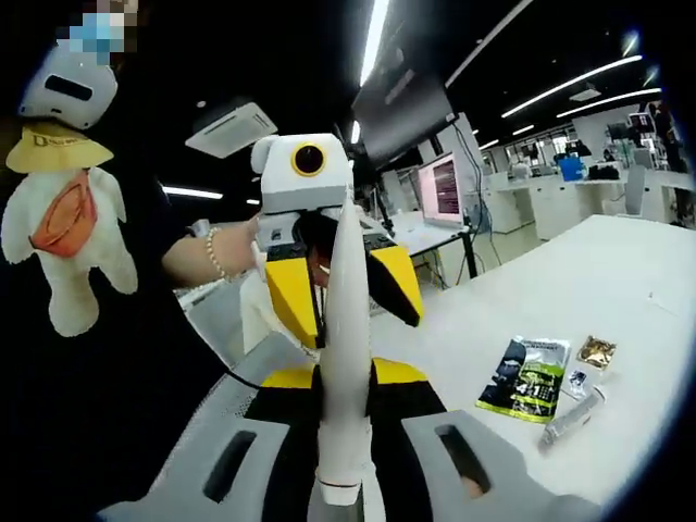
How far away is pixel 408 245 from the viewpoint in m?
0.74

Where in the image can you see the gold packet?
(596, 350)

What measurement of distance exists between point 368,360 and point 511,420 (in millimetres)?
258

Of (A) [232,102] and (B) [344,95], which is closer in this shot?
(A) [232,102]

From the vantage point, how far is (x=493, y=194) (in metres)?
2.94

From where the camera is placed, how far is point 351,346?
3.43 inches

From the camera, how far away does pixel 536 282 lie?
417 millimetres

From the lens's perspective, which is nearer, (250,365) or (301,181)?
(301,181)

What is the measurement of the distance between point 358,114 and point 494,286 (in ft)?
2.99

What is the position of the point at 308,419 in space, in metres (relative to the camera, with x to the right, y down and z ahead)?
(-0.012, 0.052, 0.063)

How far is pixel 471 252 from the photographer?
79.6 centimetres

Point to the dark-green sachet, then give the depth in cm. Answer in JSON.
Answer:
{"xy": [525, 378], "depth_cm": 21.3}

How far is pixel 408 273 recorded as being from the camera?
0.366 feet

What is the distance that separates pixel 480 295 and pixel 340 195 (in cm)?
48.1

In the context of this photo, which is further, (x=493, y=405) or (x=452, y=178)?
(x=452, y=178)

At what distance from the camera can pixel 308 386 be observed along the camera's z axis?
82 millimetres

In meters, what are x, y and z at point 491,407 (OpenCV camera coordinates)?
(0.189, 0.188, 0.208)

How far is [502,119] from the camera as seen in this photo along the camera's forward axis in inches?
142.83

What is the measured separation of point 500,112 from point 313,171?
584.7 cm

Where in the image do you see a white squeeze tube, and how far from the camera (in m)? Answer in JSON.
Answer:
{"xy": [346, 348], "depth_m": 0.087}
